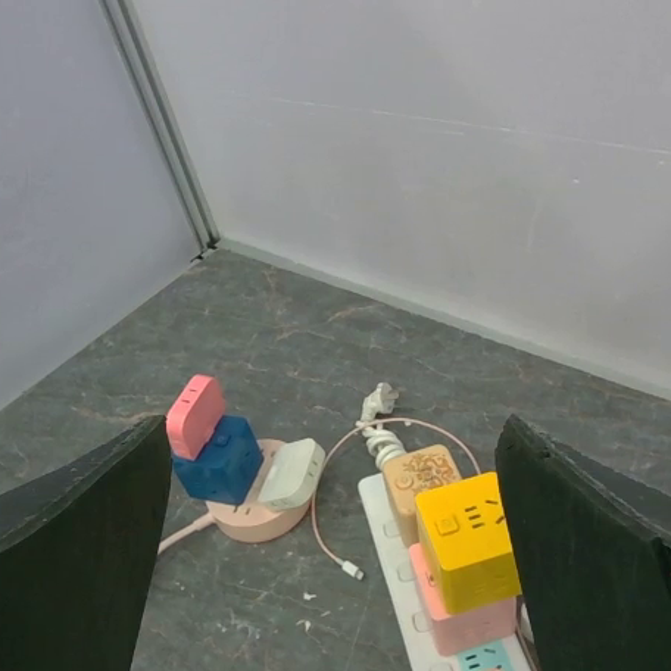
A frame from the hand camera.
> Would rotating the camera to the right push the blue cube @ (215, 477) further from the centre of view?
yes
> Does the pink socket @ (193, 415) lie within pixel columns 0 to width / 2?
yes
